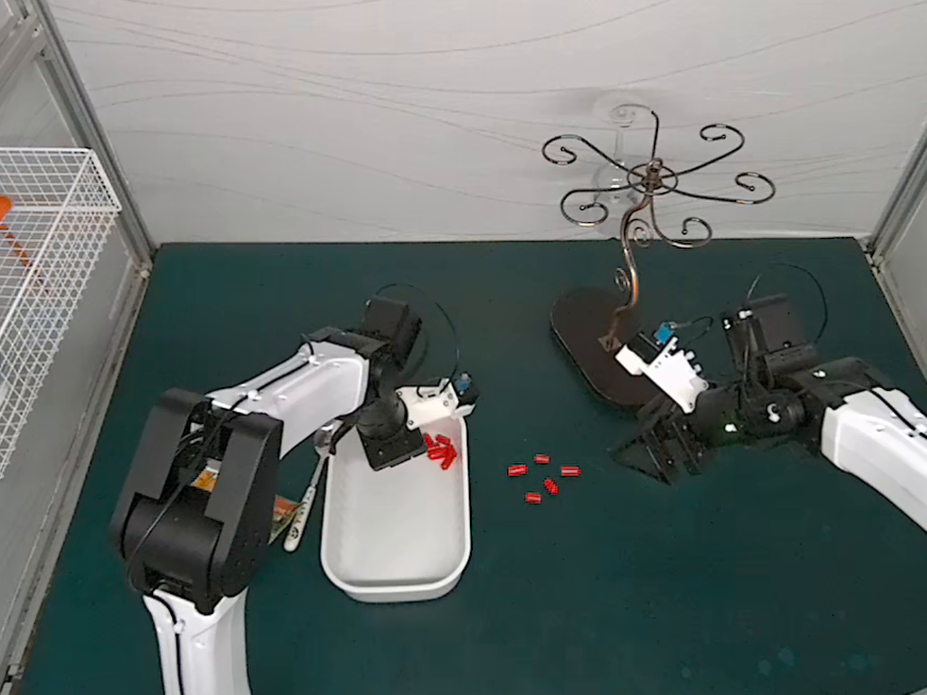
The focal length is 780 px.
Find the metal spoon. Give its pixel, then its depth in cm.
(290, 540), 91.6 cm
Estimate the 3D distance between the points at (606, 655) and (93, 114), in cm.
95.2
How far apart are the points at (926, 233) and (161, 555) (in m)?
1.160
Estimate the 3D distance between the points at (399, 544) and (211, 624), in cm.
37.9
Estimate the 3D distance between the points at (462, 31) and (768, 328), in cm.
54.8
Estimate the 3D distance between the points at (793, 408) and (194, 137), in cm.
87.8
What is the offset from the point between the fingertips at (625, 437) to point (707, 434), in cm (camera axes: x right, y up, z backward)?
6.2, 1.8, 9.6
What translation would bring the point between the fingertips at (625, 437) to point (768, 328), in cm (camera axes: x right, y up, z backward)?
9.9, 12.1, 15.8
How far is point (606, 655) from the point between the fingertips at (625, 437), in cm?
24.0
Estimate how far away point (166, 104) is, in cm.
106.8
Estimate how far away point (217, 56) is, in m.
1.008
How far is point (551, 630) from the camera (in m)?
0.870
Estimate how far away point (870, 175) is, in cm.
116.3
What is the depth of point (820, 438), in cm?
62.4
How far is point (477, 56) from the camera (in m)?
1.030
